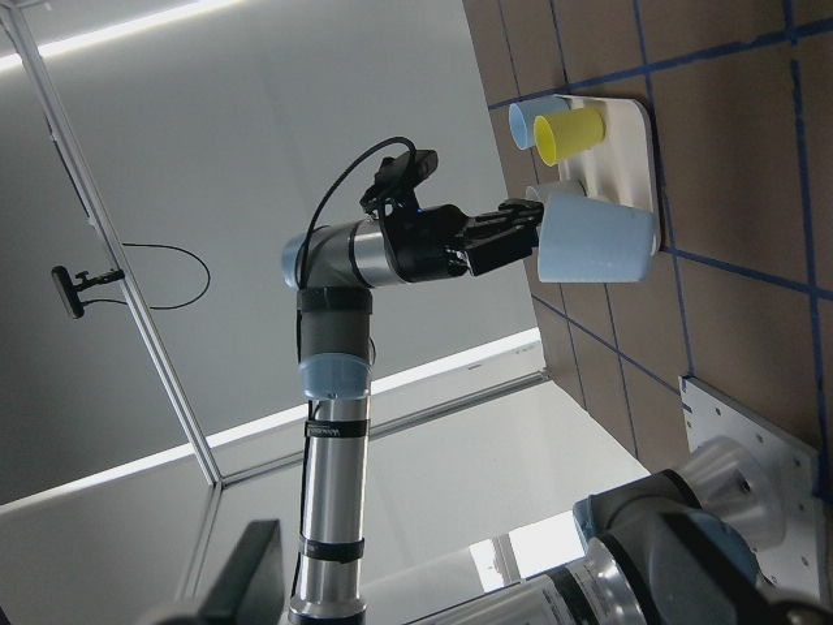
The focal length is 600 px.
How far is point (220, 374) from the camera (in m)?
2.241
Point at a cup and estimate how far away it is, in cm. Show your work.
Location: (568, 133)
Edges: (536, 144), (600, 116)
Size in pixels = sqrt((600 - 536)^2 + (144 - 116)^2) = 70 px
Actual size: about 10.2 cm
Depth = focal length * actual size / size in pixels = 600 * 10.2 / 70 = 87.4 cm
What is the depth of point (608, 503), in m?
0.751
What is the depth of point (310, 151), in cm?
204.1
